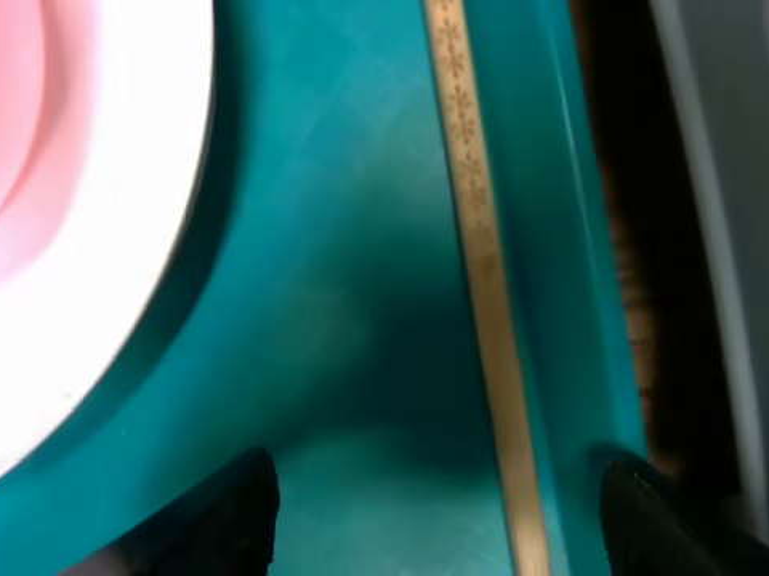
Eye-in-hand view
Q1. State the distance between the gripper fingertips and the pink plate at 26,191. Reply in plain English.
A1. Estimated at 9.6 cm.

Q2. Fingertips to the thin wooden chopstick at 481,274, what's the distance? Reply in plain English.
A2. 4.0 cm, roughly.

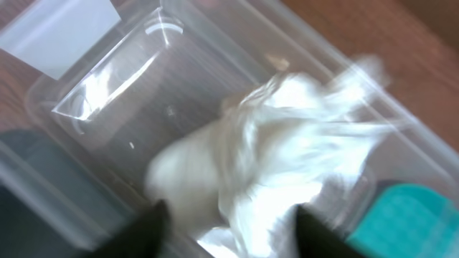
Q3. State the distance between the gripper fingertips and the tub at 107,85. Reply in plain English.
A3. Estimated at 20.0 cm.

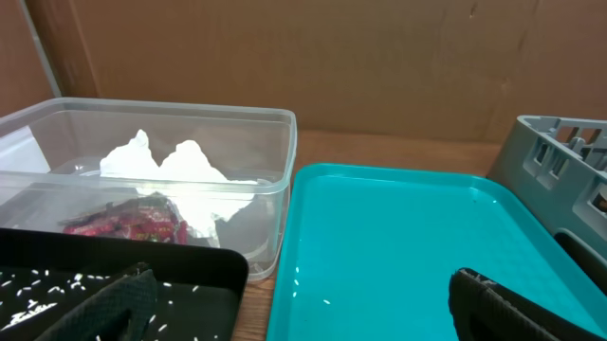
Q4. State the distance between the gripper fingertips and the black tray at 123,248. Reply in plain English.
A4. Estimated at 24.2 cm.

